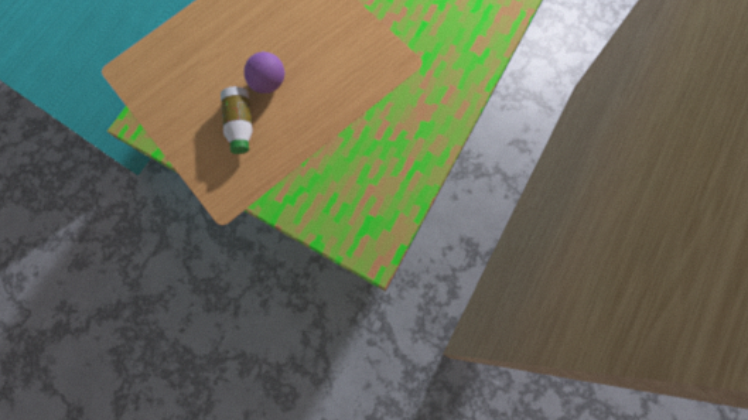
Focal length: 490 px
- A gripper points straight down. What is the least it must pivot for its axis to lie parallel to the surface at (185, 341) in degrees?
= 90
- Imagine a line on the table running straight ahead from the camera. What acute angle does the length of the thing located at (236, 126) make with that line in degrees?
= 6
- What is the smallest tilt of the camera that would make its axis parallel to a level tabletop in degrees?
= 75
